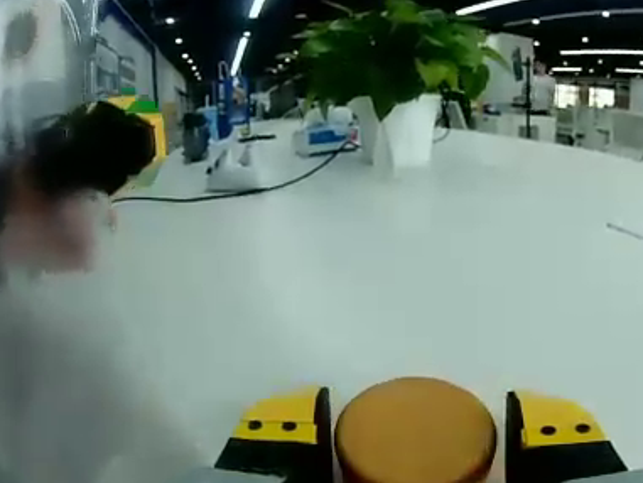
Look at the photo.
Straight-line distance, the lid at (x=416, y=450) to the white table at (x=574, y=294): 16 cm.
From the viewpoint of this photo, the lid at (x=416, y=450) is 8 cm away.
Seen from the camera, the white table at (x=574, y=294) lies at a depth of 18 cm.
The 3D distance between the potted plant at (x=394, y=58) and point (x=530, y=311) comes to 46 cm.
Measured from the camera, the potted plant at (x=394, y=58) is 50 cm away.
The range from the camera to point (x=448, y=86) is 51 cm.
